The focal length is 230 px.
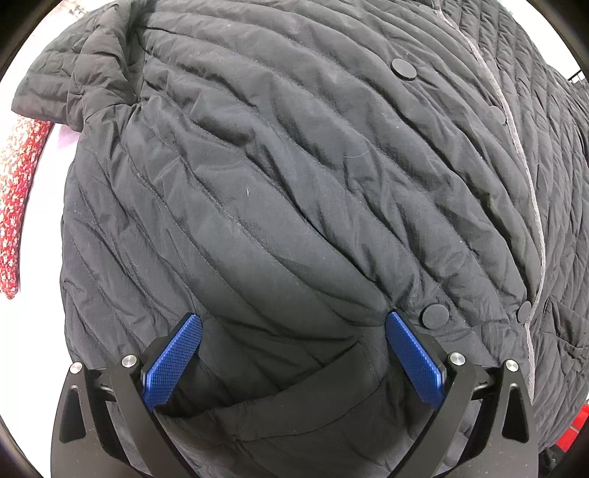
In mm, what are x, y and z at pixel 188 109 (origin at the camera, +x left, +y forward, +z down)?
(60, 101, -79)

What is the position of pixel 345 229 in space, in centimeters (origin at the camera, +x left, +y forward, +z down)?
(-2.2, 9.4, -0.8)

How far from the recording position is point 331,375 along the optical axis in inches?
3.70

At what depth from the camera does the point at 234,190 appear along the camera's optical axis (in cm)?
9.9

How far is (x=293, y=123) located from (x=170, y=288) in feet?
0.34

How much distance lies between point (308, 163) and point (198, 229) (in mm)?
59

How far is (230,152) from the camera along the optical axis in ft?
0.33

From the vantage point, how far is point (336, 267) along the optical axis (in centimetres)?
9.5

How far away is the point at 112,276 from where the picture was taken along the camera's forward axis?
0.11m

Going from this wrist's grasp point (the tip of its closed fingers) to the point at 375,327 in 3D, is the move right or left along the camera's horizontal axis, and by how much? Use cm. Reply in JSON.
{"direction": "right", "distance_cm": 3.8}

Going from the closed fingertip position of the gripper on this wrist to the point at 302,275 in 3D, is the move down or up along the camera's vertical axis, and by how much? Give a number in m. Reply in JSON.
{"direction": "up", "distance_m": 0.023}

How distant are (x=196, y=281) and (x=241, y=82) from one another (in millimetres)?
106

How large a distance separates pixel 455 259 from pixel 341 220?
2.37 inches

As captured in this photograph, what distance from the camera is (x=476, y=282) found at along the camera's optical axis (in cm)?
8.8

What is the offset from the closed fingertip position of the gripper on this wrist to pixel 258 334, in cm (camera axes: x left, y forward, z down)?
(1.6, -3.1, 0.6)

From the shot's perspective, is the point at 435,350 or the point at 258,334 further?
the point at 258,334

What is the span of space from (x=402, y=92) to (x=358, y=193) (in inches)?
2.55

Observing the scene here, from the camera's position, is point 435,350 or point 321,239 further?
point 321,239

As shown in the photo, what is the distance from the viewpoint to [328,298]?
0.10 meters

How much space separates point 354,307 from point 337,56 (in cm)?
13.3

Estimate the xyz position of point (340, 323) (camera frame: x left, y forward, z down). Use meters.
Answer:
(-0.021, 0.096, 0.034)

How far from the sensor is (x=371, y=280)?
0.316 ft

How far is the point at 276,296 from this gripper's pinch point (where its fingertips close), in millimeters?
38

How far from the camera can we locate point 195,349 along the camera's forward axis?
0.10 m

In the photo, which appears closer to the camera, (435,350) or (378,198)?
(435,350)
